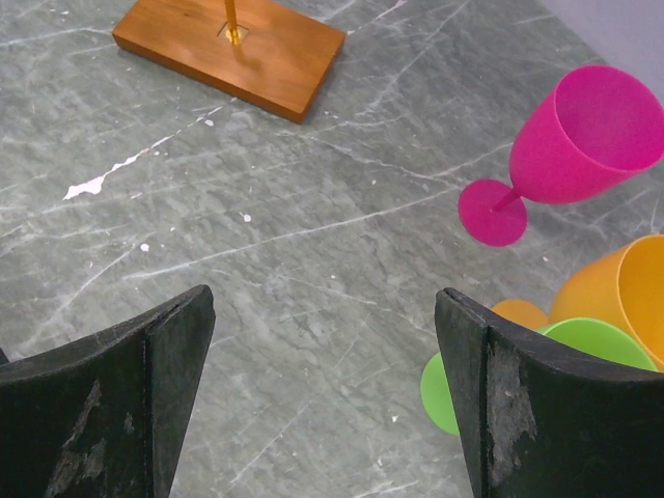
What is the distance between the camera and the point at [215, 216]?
Approximately 383 mm
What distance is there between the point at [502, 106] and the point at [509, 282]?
Approximately 209 mm
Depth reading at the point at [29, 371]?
Approximately 68 mm
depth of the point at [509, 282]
Approximately 399 mm
